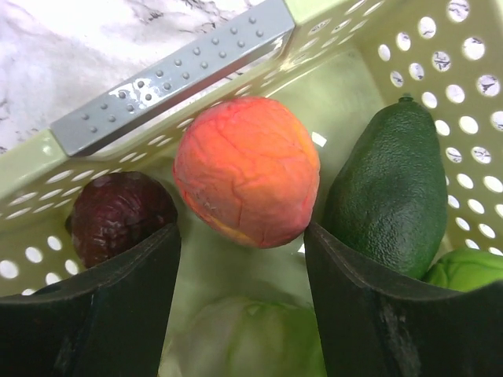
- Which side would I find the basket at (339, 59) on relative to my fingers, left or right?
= right
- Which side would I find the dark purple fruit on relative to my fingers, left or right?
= left
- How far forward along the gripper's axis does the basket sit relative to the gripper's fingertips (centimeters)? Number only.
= 9
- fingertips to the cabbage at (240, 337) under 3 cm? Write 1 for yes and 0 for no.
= 0
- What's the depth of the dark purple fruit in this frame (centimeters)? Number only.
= 13
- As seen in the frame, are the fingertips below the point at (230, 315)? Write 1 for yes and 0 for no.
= 0
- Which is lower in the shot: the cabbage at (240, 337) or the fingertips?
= the cabbage at (240, 337)
